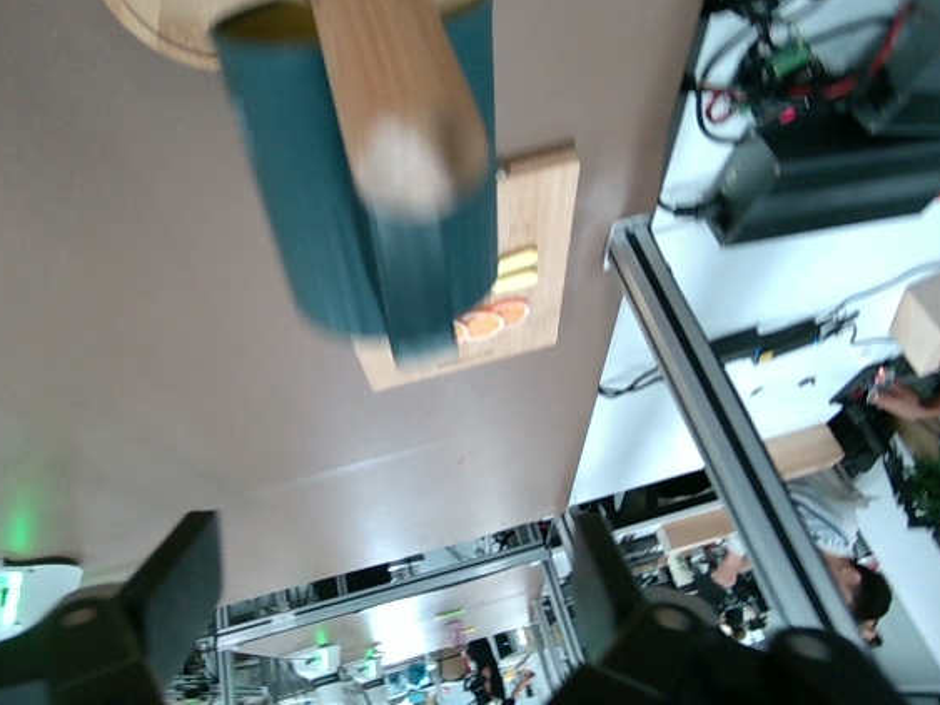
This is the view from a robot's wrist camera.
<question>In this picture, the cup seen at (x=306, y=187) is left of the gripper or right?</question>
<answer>left</answer>
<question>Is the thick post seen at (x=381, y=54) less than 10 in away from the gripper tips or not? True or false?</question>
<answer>true</answer>
